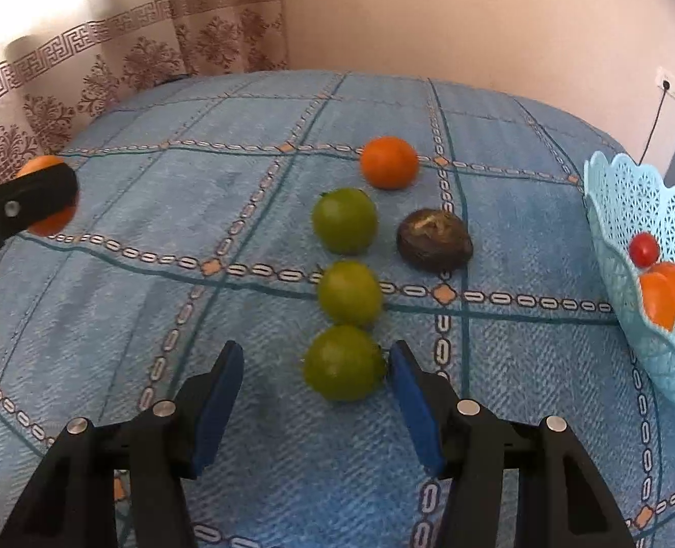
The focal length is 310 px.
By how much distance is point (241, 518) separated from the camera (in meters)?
0.088

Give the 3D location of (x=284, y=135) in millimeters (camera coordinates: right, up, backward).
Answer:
(-46, 123, -256)

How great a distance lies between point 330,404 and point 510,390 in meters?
0.081

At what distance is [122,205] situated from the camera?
0.198 metres

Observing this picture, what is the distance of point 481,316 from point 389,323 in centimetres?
4.7

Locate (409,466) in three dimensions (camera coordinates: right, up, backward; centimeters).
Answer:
(2.9, -7.4, -10.2)

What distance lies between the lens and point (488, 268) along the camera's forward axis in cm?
16.2

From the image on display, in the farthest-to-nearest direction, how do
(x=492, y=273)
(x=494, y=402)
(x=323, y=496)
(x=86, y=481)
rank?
(x=492, y=273) > (x=494, y=402) > (x=323, y=496) > (x=86, y=481)

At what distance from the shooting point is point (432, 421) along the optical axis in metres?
0.075

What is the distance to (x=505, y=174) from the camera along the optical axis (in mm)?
219

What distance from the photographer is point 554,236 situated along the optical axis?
174 millimetres

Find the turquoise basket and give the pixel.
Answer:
(623, 200)

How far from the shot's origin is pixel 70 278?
0.154m

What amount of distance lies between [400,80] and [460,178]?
26.5 centimetres

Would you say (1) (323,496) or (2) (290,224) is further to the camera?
(2) (290,224)

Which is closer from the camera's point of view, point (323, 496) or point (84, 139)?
point (323, 496)

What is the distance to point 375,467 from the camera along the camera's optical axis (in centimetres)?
10.3

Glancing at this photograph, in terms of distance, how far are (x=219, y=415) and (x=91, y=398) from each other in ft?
0.300
